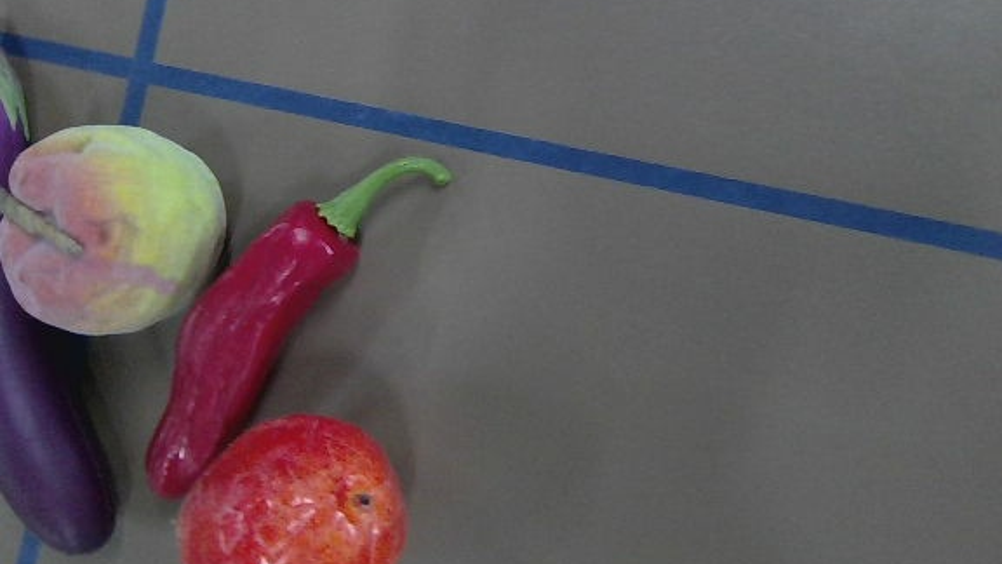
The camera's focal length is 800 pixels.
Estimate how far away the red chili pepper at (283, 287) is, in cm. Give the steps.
Physical size ≈ 15.2 cm
Edge pixels: (148, 446), (388, 164)
Size in the image = sqrt((388 - 148)^2 + (446 - 164)^2) = 370 px
Distance = focal length * physical size / size in the image = 800 * 15.2 / 370 = 32.9 cm
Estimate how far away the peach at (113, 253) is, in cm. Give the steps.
Physical size ≈ 7.8 cm
Edge pixels: (113, 126), (113, 333)
Size in the image = 333 - 126 = 207 px
Distance = focal length * physical size / size in the image = 800 * 7.8 / 207 = 30.1 cm
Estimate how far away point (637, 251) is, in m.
0.320
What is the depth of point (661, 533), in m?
0.312
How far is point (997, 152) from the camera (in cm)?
30.1
